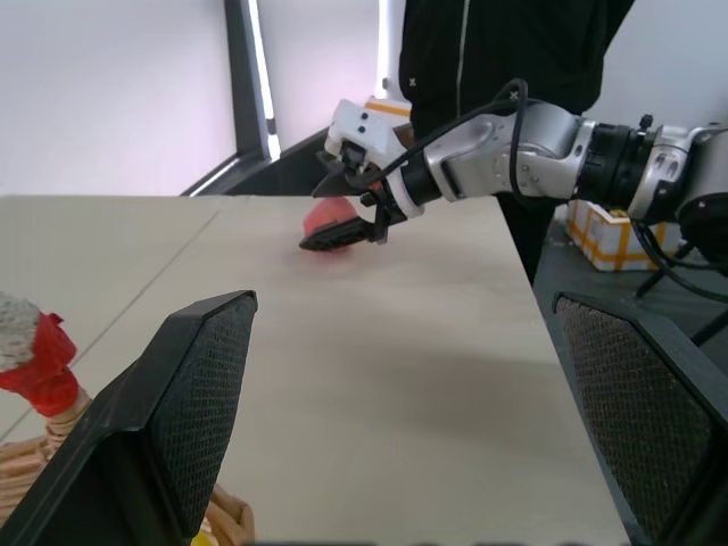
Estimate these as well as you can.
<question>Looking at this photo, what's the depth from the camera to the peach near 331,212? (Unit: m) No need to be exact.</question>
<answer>0.48 m</answer>
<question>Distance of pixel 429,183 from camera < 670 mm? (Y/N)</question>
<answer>Y</answer>
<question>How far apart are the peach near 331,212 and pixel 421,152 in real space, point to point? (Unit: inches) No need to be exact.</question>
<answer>5 in</answer>
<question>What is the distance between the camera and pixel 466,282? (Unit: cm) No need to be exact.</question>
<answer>42 cm</answer>
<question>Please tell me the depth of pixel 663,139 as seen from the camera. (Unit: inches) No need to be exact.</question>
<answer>12 in</answer>
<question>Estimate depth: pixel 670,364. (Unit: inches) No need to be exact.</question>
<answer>3 in</answer>
